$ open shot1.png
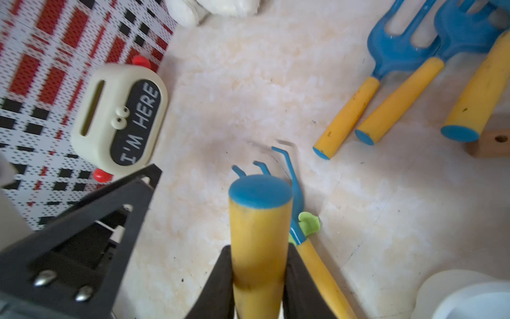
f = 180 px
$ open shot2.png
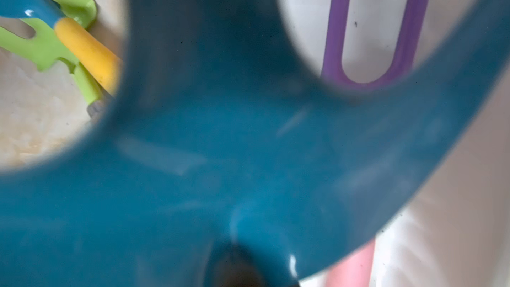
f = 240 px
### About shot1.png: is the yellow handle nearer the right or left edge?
right

